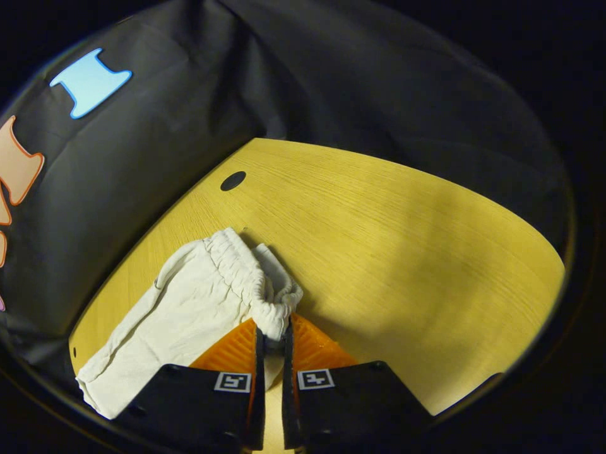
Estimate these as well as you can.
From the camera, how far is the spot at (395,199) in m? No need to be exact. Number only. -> 0.21
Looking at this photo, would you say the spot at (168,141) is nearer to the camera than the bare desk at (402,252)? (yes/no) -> No
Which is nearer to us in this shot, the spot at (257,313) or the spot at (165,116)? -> spot at (257,313)
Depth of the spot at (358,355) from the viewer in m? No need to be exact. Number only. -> 0.12
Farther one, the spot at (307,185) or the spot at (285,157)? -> spot at (285,157)
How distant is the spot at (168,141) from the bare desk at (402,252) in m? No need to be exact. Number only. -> 0.48
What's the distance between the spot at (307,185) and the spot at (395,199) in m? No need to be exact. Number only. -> 0.12
